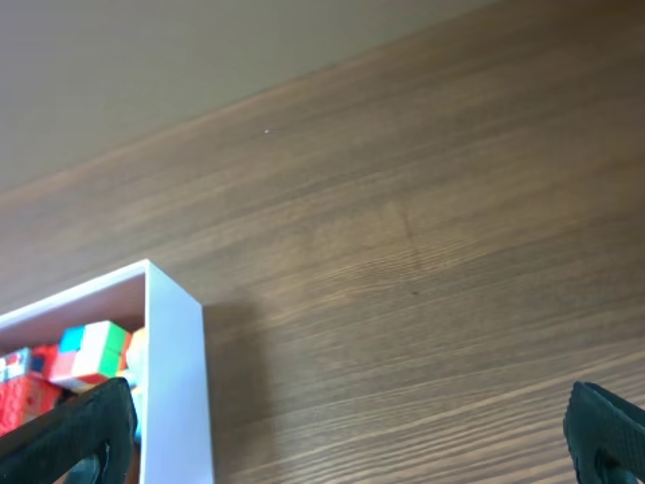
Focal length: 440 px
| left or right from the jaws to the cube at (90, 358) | Left |
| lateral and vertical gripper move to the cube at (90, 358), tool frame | 237 mm to the left, 185 mm down |
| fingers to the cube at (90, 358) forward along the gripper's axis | 235 mm |
